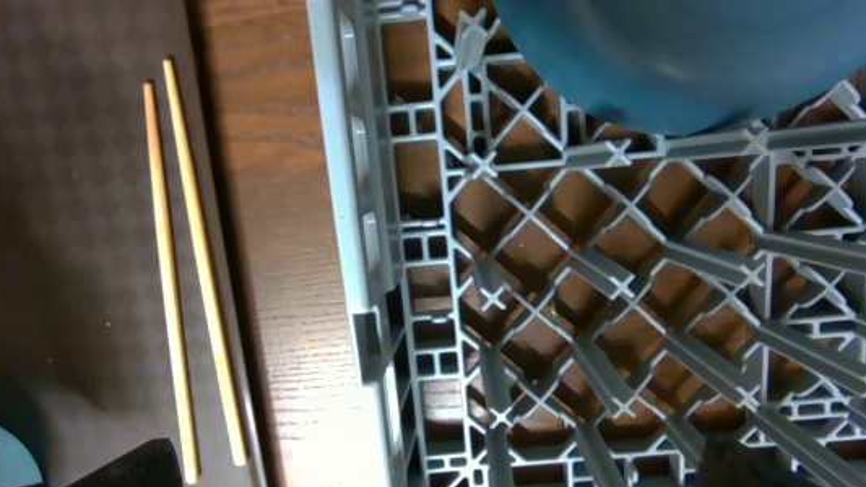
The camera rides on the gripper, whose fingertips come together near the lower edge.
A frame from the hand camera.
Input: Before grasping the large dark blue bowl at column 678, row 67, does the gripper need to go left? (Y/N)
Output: N
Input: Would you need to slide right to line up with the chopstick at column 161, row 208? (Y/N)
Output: N
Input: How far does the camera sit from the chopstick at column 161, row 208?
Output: I'd estimate 0.296 m.
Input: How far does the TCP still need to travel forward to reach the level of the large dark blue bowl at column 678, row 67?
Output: 0.146 m forward.
